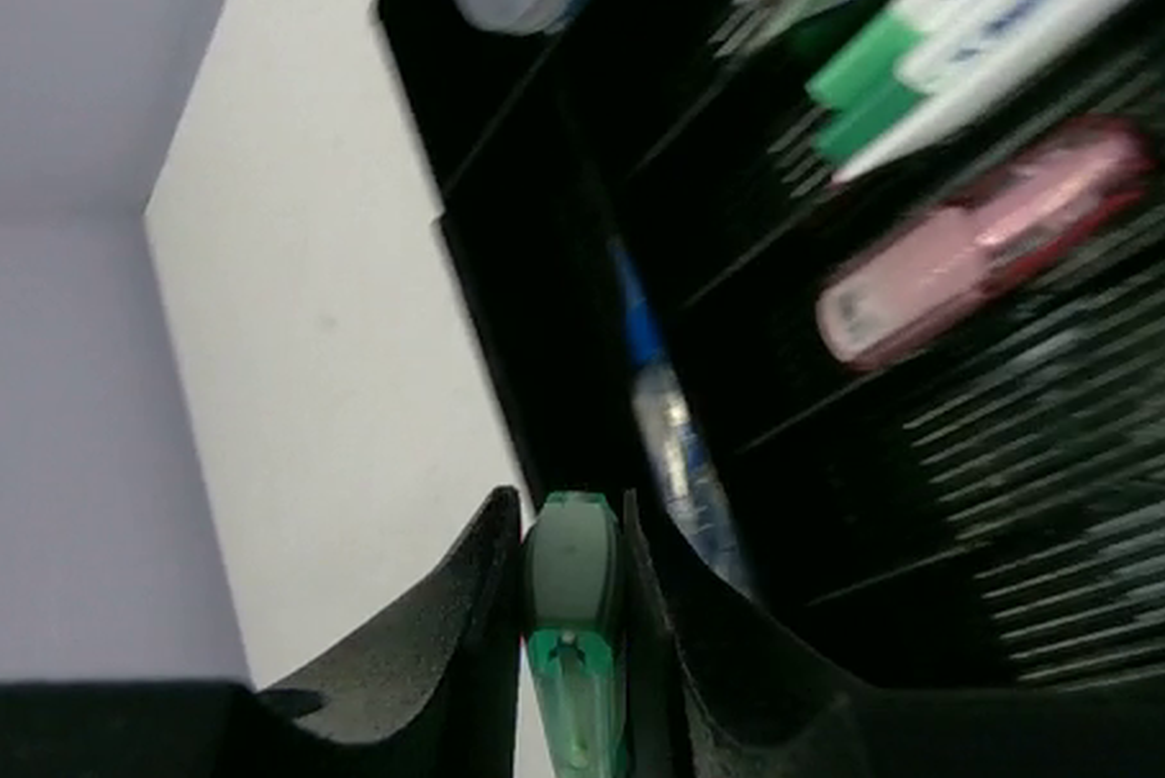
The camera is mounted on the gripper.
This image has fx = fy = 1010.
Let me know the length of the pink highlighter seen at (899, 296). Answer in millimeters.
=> It comes to about 85 mm.
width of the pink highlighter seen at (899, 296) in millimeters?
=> About 24 mm, judging by the image.
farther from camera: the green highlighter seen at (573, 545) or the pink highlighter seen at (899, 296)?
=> The pink highlighter is more distant.
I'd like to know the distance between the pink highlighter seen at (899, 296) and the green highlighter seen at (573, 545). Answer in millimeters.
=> My estimate is 133 mm.
